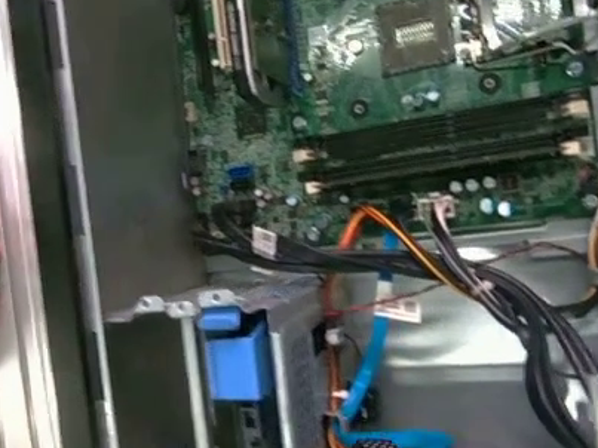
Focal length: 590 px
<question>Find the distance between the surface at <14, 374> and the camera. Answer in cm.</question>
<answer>Approximately 48.8 centimetres.</answer>
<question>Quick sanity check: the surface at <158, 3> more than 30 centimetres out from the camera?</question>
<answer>Yes.</answer>
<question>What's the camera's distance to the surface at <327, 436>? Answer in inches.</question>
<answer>Approximately 12.2 inches.</answer>
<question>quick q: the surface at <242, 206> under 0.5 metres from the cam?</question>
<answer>Yes.</answer>
